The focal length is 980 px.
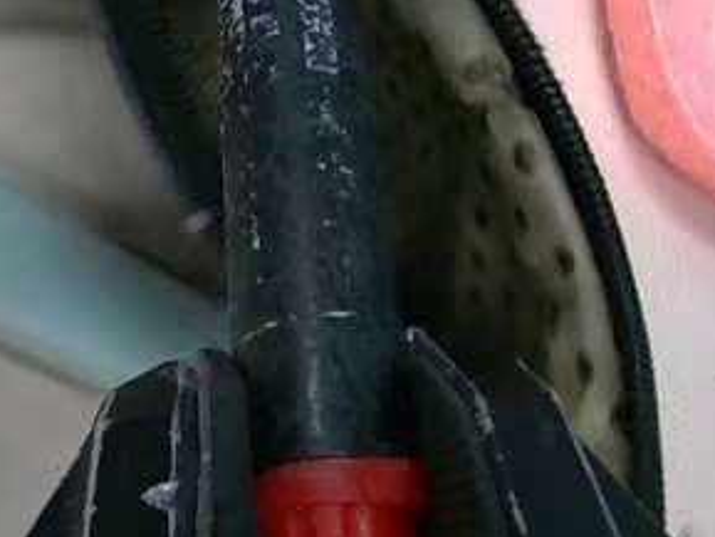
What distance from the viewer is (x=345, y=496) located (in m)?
0.082

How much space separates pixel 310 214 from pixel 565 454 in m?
0.041

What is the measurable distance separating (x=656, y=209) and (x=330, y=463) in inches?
12.43

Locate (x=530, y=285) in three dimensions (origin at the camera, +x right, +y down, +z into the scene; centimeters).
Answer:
(2.2, 0.2, 13.0)

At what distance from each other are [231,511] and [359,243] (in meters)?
0.040

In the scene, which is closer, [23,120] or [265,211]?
[265,211]

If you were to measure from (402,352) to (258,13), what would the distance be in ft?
0.155

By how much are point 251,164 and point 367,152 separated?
0.013m

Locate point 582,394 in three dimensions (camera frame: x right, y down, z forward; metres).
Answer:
(0.027, 0.015, 0.124)

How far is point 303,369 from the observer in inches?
3.60

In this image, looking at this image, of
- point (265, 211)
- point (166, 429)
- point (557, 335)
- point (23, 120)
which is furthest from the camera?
point (23, 120)

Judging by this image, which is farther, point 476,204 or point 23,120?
point 23,120

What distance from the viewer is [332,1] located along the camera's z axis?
0.120m

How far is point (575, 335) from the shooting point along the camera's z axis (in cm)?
12.7

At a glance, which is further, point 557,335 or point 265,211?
point 557,335

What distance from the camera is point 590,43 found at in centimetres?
38.3

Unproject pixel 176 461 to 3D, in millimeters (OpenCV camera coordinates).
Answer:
(-13, 14, 72)

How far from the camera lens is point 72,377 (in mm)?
182

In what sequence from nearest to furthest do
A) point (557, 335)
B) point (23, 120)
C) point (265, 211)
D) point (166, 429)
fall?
point (166, 429) < point (265, 211) < point (557, 335) < point (23, 120)

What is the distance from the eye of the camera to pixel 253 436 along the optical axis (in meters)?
0.089

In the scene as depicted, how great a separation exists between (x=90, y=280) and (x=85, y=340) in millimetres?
11

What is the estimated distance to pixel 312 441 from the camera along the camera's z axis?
86 millimetres

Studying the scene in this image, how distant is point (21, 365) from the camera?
179 millimetres
